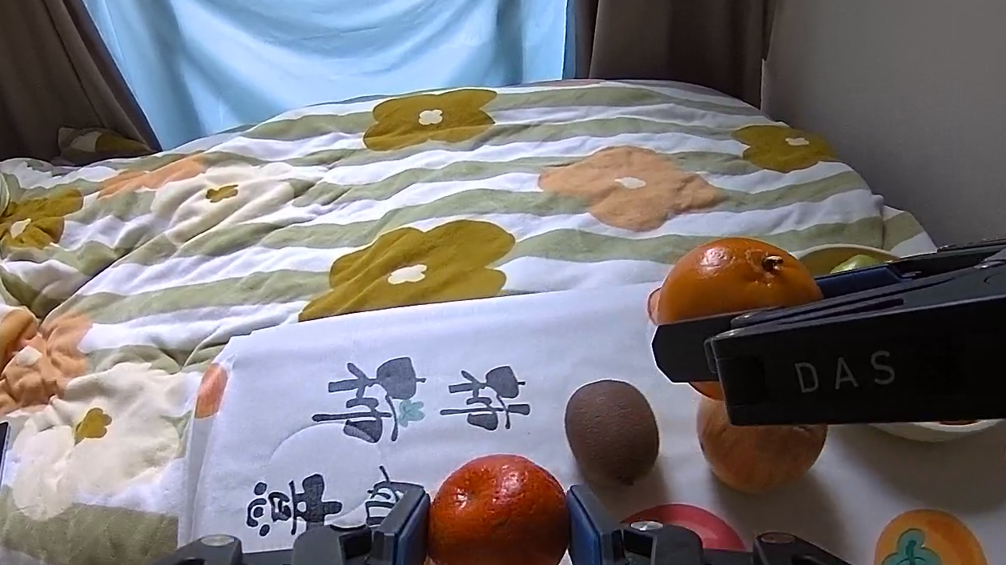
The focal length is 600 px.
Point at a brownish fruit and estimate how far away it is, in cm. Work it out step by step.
Position in the image: (609, 424)
Endpoints: (570, 447), (655, 418)
Size in the image = √((655 - 570)² + (447 - 418)²) = 90 px
Actual size ≈ 4.8 cm
Depth = focal length · actual size / size in the image = 600 · 4.8 / 90 = 32.0 cm
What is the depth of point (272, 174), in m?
1.01
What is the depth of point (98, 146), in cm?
123.9
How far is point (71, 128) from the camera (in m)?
1.24
